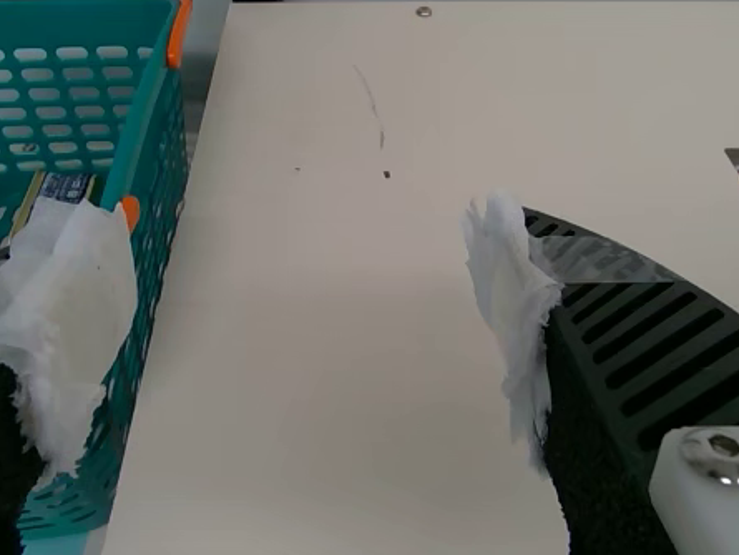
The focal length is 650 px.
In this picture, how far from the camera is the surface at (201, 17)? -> 0.609 metres
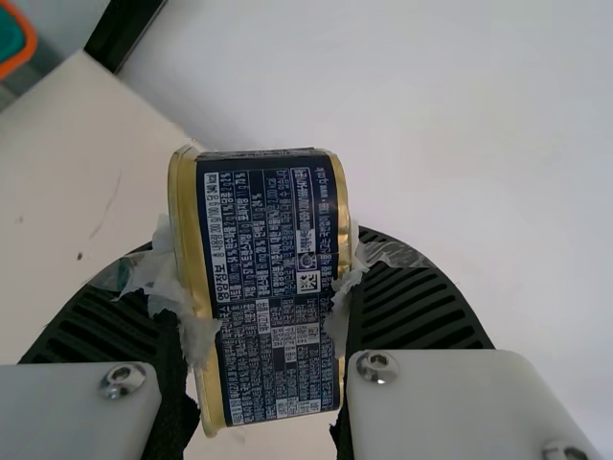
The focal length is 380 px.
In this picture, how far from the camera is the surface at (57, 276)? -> 0.342 metres
